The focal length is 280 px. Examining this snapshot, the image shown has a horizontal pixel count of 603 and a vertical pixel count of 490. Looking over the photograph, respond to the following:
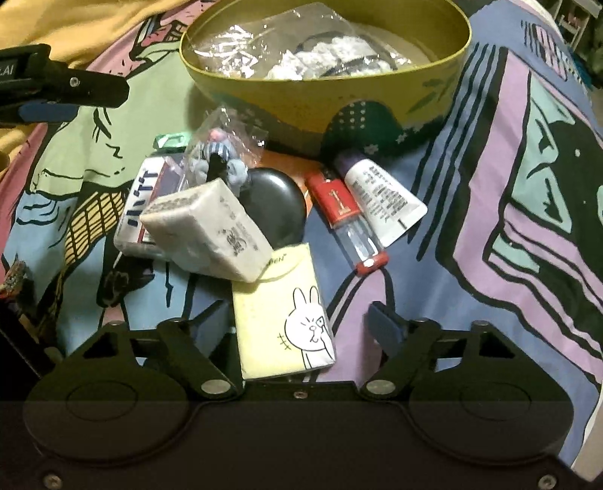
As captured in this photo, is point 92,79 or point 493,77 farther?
point 493,77

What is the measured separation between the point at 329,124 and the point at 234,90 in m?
0.068

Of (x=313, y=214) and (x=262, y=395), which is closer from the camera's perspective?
(x=262, y=395)

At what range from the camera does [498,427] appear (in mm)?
33

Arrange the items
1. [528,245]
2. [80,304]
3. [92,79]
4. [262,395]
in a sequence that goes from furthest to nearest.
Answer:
[80,304] > [528,245] > [92,79] > [262,395]

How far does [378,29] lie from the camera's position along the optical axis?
276 millimetres

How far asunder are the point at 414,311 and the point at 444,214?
7.0 cm

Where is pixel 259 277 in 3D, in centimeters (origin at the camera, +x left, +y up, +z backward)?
(2.2, -2.2, -15.7)

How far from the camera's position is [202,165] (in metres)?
0.160

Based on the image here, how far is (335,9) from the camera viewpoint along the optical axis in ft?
0.917

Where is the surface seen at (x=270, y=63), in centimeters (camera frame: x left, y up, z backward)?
(2.7, 16.3, -22.6)

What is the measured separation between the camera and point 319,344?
0.467 ft

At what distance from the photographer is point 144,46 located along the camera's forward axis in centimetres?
33.0

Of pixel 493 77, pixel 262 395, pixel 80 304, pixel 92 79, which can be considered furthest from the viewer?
pixel 493 77

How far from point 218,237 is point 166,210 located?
33 millimetres

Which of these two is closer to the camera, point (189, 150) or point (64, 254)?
point (189, 150)

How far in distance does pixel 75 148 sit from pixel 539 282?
19.67 inches

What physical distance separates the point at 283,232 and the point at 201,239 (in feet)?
0.197

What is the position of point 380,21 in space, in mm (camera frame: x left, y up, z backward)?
(-105, 276, -270)

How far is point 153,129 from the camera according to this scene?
0.255 meters

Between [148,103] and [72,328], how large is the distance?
256mm

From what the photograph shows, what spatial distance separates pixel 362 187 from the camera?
18.3cm

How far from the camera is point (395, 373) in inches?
2.35
